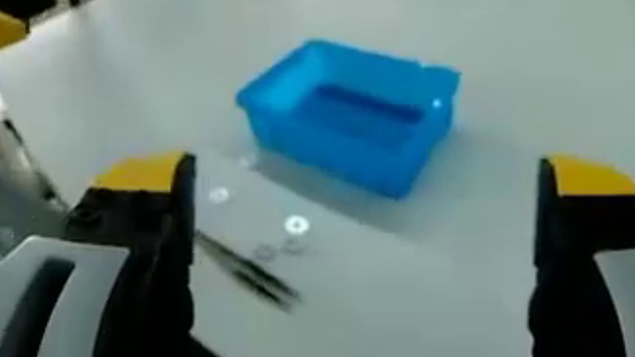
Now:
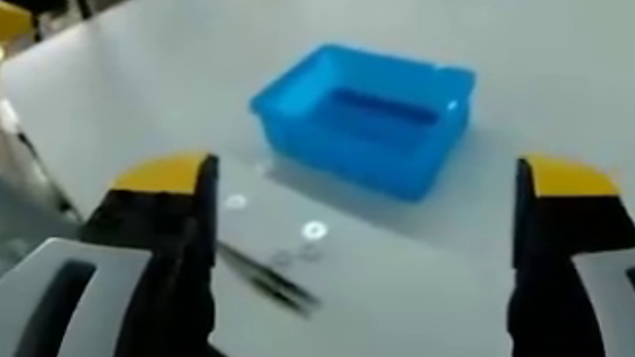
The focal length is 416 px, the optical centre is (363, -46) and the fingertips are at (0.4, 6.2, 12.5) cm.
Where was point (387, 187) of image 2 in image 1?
[370, 183]
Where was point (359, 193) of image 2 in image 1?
[343, 188]
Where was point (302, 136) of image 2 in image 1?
[288, 131]
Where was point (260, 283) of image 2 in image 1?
[244, 276]
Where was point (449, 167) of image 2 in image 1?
[433, 165]
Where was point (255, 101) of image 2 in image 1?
[242, 94]
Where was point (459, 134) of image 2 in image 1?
[443, 132]
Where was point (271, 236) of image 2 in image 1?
[254, 230]
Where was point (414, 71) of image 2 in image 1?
[400, 69]
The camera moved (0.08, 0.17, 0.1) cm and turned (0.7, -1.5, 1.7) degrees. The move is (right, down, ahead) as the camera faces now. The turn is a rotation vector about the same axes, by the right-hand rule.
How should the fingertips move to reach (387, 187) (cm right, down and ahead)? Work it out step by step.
Same point in image 1: (370, 183)
Lens distortion: too large to triangulate
Depth by eye ≈ 28.8 cm
Right of the camera ≈ 1.8 cm
Down from the camera ≈ 18.1 cm
From the fingertips = (right, down, depth) − fingertips = (1.8, 18.1, 28.8) − (0.4, 6.2, 12.5) = (1.4, 11.9, 16.3) cm
If I closed now, would that point be between the fingertips? no
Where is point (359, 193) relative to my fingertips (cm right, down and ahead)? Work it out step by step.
Same point in image 1: (343, 188)
Lens distortion: too large to triangulate
Depth by eye ≈ 29.5 cm
Right of the camera ≈ -0.3 cm
Down from the camera ≈ 19.2 cm
From the fingertips = (right, down, depth) − fingertips = (-0.3, 19.2, 29.5) − (0.4, 6.2, 12.5) = (-0.7, 13.0, 17.0) cm
If I closed now, would that point be between the fingertips? no
